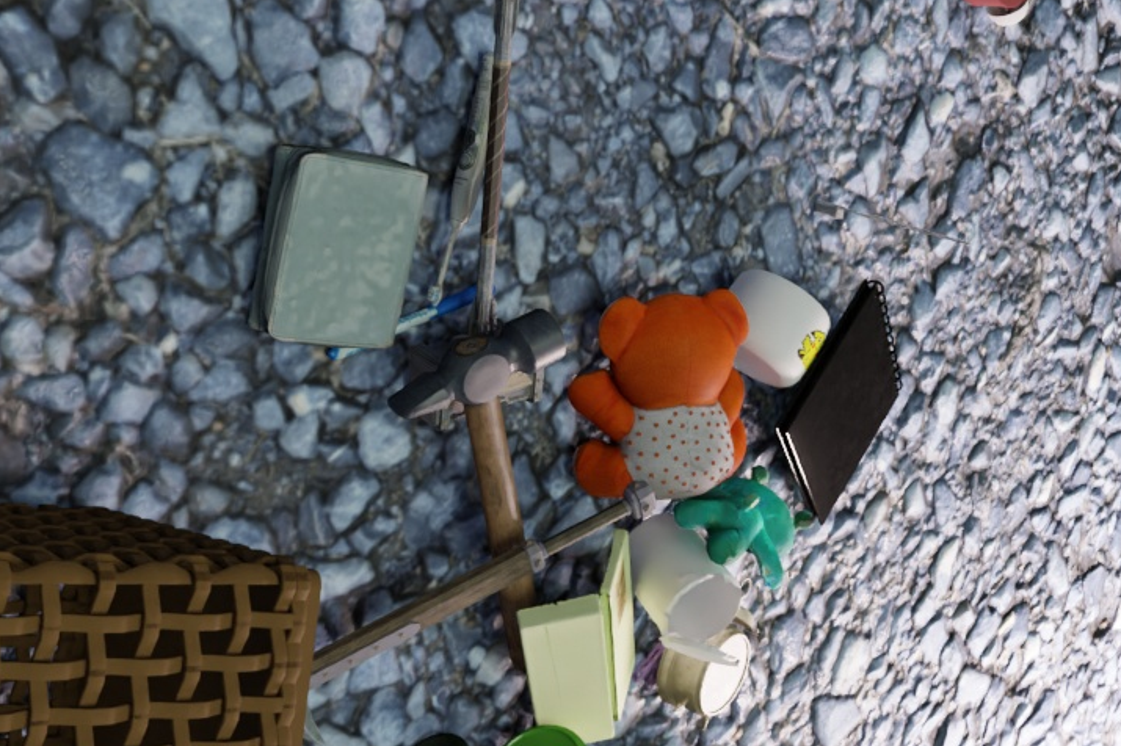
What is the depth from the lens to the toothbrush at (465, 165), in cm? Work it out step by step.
Edges: (492, 56), (431, 303)
True size across the view ≈ 18.3 cm
Apparent size = √((492 - 431)² + (303 - 56)²) = 254 px
Focal length ≈ 1440 px
Depth = focal length × true size / apparent size = 1440 × 18.3 / 254 = 103.7 cm
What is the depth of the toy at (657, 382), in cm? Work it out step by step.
Edges: (663, 294), (663, 501)
True size across the view ≈ 16.8 cm
Apparent size = 501 - 294 = 207 px
Depth = focal length × true size / apparent size = 1440 × 16.8 / 207 = 116.9 cm
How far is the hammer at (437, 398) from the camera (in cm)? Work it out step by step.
Edges: (407, 417), (549, 311)
True size across the view ≈ 13.3 cm
Apparent size = √((549 - 407)² + (417 - 311)²) = 177 px
Depth = focal length × true size / apparent size = 1440 × 13.3 / 177 = 108.2 cm
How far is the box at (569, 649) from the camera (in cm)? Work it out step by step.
Edges: (610, 546), (616, 735)
True size across the view ≈ 15.4 cm
Apparent size = √((616 - 610)² + (735 - 546)²) = 189 px
Depth = focal length × true size / apparent size = 1440 × 15.4 / 189 = 117.3 cm
